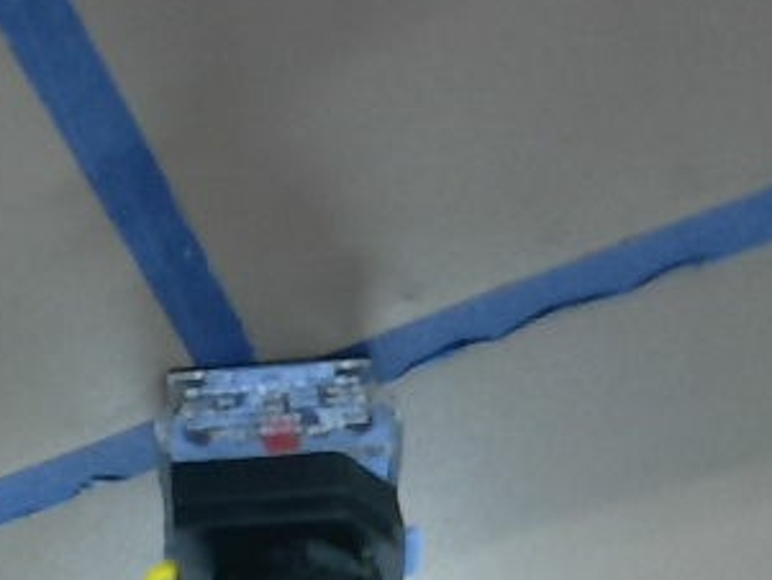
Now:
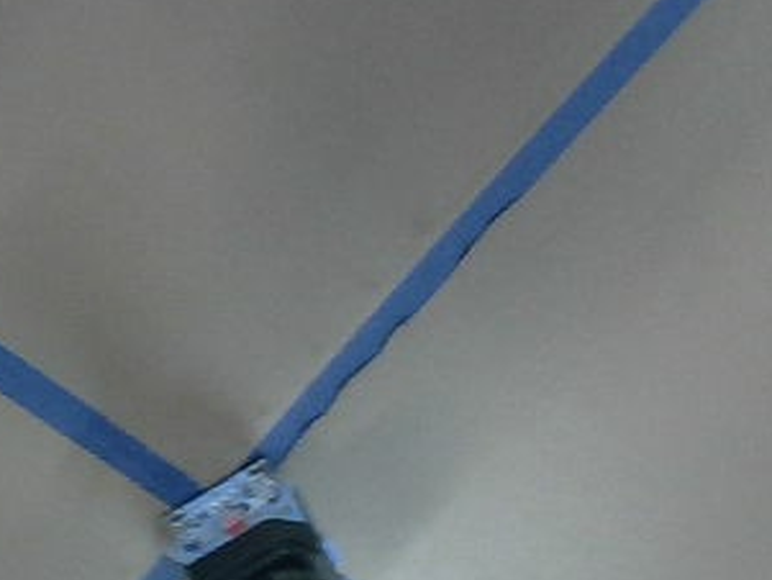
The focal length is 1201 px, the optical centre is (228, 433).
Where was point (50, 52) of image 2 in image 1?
out of view
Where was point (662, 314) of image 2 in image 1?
out of view
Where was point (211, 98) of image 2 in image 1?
out of view
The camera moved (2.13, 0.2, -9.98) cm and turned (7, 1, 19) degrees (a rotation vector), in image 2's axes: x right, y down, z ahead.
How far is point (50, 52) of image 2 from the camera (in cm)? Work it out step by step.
Match in image 1: out of view, so can't triangulate
Estimated depth ≈ 23.5 cm
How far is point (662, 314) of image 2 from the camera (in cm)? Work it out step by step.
Match in image 1: out of view, so can't triangulate
Estimated depth ≈ 30.7 cm
